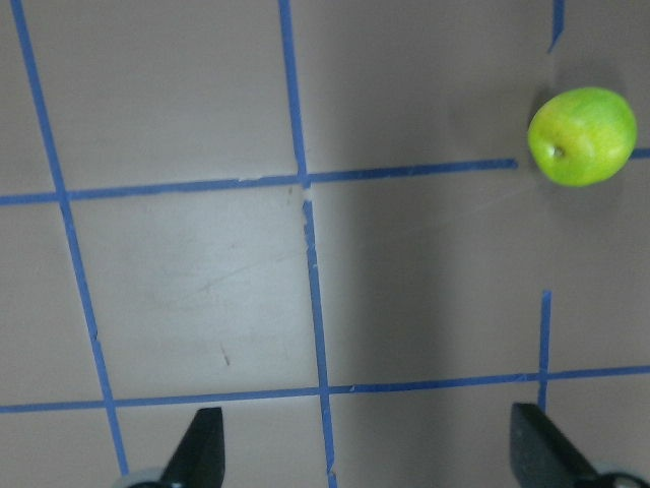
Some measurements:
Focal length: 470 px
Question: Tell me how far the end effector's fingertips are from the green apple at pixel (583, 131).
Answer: Around 0.327 metres

